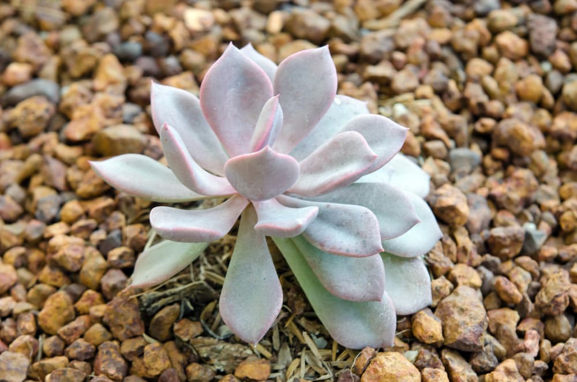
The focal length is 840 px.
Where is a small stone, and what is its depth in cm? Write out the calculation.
Location: (463, 319)
Edge pixels: (458, 287), (467, 351)
Size in the image = sqrt((467 - 458)^2 + (351 - 287)^2) = 65 px
True size ≈ 2.4 cm
Depth = focal length * true size / size in the image = 840 * 2.4 / 65 = 31.0 cm
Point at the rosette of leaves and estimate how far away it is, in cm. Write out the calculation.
Location: (287, 194)
Edge pixels: (152, 99), (428, 298)
Size in the image = sqrt((428 - 152)^2 + (298 - 99)^2) = 340 px
True size ≈ 12.5 cm
Depth = focal length * true size / size in the image = 840 * 12.5 / 340 = 30.9 cm
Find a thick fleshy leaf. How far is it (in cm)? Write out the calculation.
Location: (250, 284)
Edge pixels: (250, 208), (250, 342)
Size in the image = 342 - 208 = 134 px
True size ≈ 4.8 cm
Depth = focal length * true size / size in the image = 840 * 4.8 / 134 = 30.1 cm
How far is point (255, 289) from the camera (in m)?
0.300
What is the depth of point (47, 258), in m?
0.353
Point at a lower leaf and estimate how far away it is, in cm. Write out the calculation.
Location: (341, 310)
Edge pixels: (273, 239), (392, 345)
Size in the image = sqrt((392 - 273)^2 + (345 - 239)^2) = 159 px
True size ≈ 5.8 cm
Depth = focal length * true size / size in the image = 840 * 5.8 / 159 = 30.6 cm
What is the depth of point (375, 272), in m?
0.295
